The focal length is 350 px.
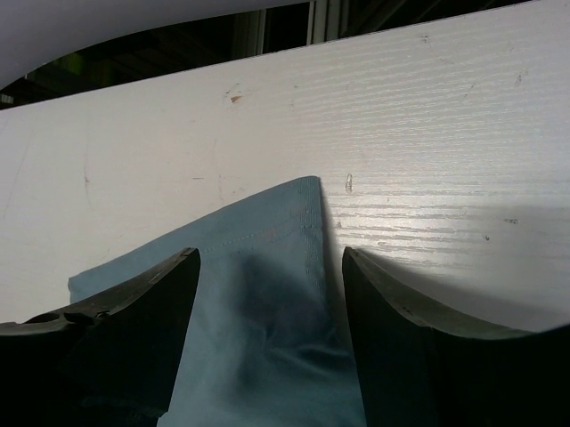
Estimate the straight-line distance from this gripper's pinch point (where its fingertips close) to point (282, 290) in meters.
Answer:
0.02

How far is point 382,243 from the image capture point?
144mm

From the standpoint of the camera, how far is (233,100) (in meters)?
0.19

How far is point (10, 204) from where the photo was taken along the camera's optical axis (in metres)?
0.30

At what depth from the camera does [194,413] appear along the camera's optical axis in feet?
0.60

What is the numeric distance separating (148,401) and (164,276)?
0.04 m

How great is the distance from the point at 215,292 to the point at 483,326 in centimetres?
13.4

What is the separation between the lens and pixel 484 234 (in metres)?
0.13

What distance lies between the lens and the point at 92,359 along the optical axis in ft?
0.23

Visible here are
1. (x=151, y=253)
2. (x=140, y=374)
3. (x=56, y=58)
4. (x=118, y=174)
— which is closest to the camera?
(x=140, y=374)

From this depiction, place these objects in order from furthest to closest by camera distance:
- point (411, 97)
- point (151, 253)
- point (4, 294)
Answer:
1. point (4, 294)
2. point (151, 253)
3. point (411, 97)

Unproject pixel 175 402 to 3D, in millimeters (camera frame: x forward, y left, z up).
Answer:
(189, 60, -101)

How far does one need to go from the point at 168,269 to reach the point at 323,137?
90 mm

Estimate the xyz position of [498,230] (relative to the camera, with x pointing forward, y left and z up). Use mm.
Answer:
(125, -77, -4)

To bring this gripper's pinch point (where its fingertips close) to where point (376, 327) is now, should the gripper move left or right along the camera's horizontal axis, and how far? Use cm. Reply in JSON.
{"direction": "right", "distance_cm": 3.2}

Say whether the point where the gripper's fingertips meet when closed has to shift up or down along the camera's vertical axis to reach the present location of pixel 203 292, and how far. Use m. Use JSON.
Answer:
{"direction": "down", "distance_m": 0.022}

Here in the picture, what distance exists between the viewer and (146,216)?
213 millimetres

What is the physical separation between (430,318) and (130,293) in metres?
0.08

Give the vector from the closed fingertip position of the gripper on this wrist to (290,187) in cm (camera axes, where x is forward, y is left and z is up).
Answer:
(1.4, -0.9, 3.1)

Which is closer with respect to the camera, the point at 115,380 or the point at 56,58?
the point at 115,380

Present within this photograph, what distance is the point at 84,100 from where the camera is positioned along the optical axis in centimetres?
25.5

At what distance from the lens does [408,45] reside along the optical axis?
145mm

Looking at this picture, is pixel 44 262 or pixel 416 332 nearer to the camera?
pixel 416 332

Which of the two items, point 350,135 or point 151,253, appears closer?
point 350,135

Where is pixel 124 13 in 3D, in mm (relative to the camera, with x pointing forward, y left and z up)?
(241, 113, 144)

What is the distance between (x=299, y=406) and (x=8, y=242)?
28.5cm

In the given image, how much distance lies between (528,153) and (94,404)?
0.487 ft
